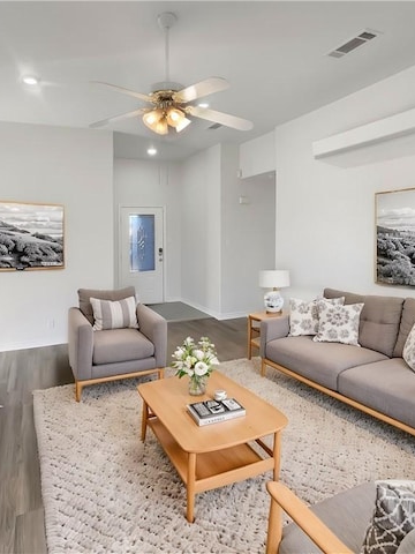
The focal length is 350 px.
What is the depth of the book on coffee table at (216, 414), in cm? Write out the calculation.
Edges: (191, 416), (242, 406)
Physical size ≈ 30.9 cm
Size in the image = sqrt((242 - 191)^2 + (416 - 406)^2) = 52 px
Depth = focal length * physical size / size in the image = 350 * 30.9 / 52 = 208.0 cm
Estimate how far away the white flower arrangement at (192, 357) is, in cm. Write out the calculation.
Edges: (171, 362), (219, 362)
Physical size ≈ 31.1 cm
Size in the image = 219 - 171 = 48 px
Depth = focal length * physical size / size in the image = 350 * 31.1 / 48 = 226.8 cm
